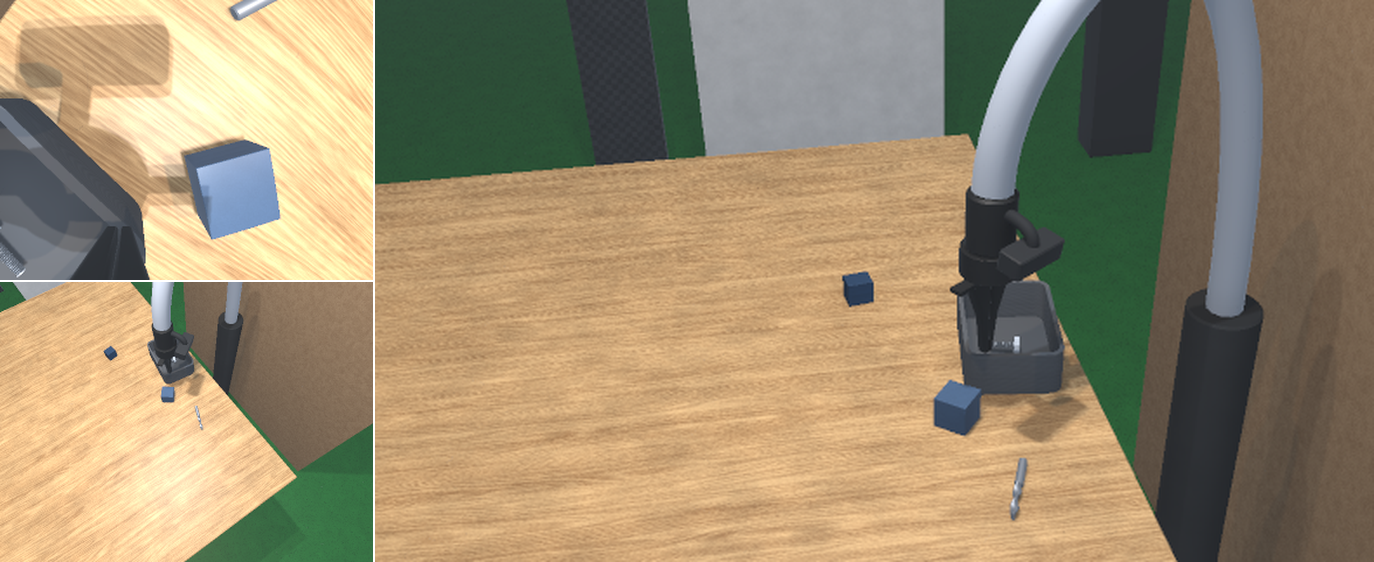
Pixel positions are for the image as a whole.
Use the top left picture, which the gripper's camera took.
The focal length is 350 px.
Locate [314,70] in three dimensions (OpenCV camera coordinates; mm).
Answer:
(80, -43, 201)

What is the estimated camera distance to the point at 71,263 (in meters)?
0.188

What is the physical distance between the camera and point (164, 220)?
0.645 ft

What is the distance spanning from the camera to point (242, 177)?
162 millimetres

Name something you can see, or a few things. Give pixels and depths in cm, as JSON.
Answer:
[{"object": "cube", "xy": [232, 187], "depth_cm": 16.2}]

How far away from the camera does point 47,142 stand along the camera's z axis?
5.57 inches

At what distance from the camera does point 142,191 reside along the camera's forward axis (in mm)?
193

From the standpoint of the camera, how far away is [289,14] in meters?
0.195

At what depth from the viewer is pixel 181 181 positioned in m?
0.196

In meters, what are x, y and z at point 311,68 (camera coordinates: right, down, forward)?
(0.077, -0.044, 0.200)

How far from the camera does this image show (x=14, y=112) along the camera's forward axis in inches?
5.31
